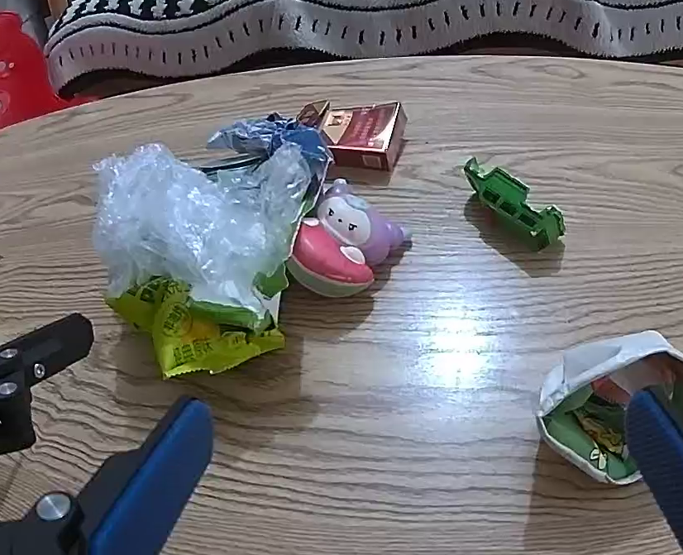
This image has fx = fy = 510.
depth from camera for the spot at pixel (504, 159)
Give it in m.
Approx. 0.367 m.
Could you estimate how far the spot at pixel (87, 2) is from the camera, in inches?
Approx. 35.4 in.
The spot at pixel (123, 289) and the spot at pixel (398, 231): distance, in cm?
Approx. 16.9 cm.
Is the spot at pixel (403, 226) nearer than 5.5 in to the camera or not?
No.
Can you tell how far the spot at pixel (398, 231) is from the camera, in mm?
Approx. 314 mm.
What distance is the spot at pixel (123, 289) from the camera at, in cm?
Approx. 26.1 cm.
